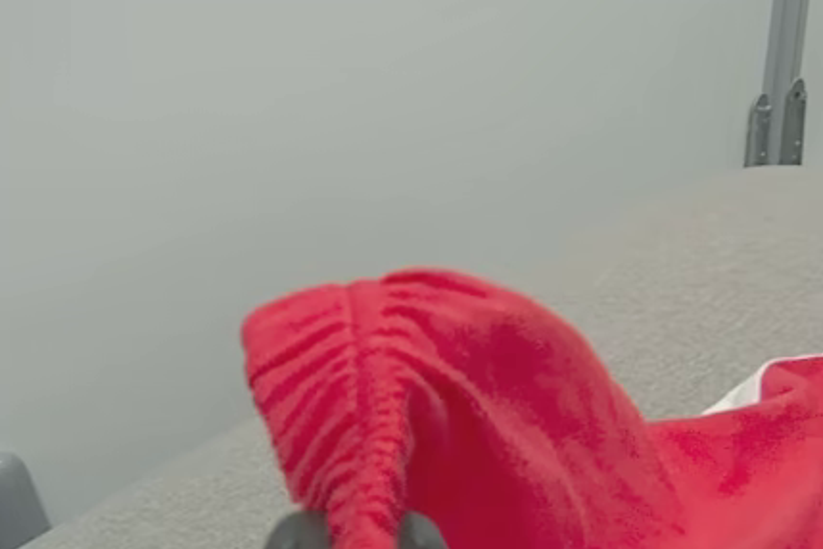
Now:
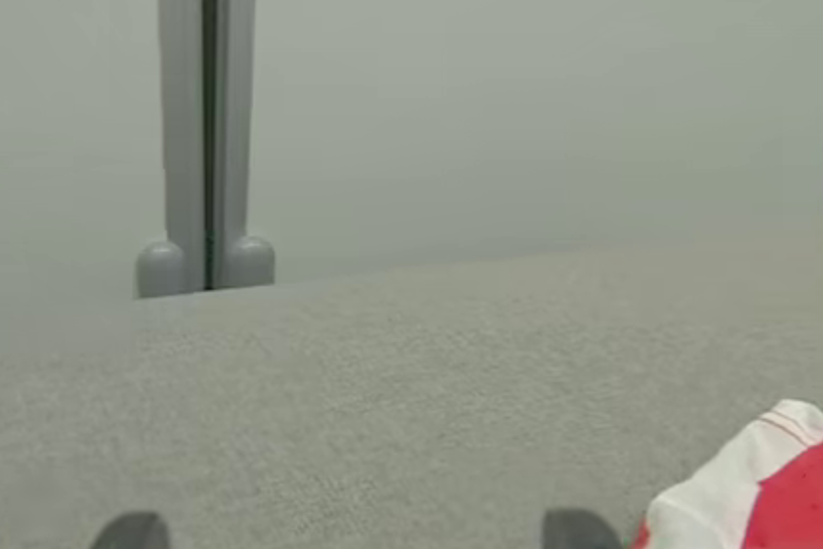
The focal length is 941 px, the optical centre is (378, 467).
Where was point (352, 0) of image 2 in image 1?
out of view
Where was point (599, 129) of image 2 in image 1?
[327, 196]
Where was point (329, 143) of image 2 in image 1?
[35, 321]
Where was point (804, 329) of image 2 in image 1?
[646, 383]
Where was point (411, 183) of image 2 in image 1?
[148, 327]
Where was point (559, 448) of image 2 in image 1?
out of view
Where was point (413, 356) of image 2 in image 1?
out of view
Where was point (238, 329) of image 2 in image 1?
out of view
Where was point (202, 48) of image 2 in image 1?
out of view
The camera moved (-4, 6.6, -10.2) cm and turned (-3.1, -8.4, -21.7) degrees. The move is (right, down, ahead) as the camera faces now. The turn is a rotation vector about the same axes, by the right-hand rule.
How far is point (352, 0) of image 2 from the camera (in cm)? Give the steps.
Match in image 1: out of view, so can't triangulate
Depth by eye ≈ 68.0 cm
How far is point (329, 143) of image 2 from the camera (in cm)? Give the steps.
Match in image 1: (35, 321)
Lens distortion: small
Without the rotation = (35, 321) rotated by (3.1, 8.4, 21.7) degrees = (262, 187)
Shift in x = 262 - 329 = -67 px
Pixels from centre = 262 - 378 = -116 px
Depth = (focal length * move right - pixels from centre * move ahead) / shift = (941 * (-4) - (-116) * (-10.2)) / (-67) = (-3764 - 1183.2) / (-67) = -4947.2 / (-67) = 73.8 cm
